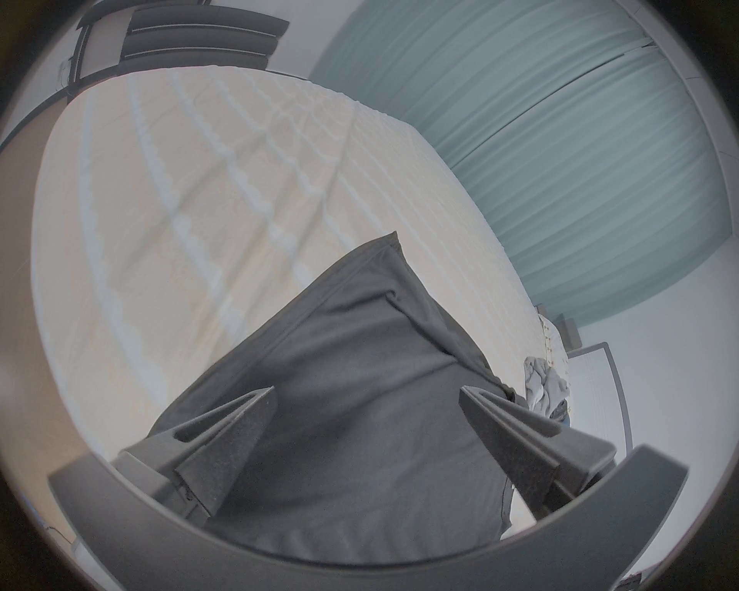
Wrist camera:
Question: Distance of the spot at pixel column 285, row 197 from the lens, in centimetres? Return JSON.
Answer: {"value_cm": 19.2}

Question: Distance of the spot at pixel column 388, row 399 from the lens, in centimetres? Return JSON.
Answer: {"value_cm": 17.8}

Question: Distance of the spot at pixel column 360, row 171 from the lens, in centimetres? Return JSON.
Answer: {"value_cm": 31.3}

